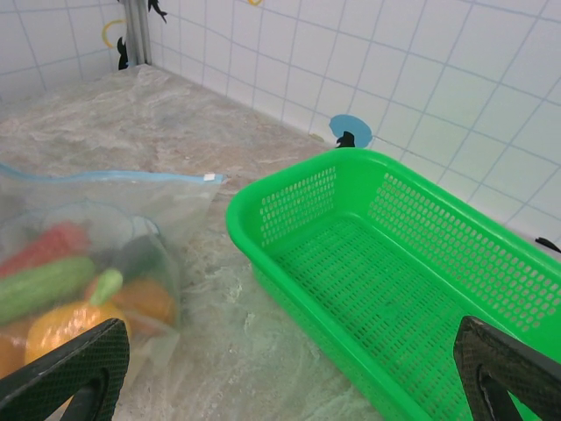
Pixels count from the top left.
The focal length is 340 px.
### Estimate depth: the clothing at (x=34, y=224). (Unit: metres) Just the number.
not visible

### Is a green basket in the frame? (Y/N)
Y

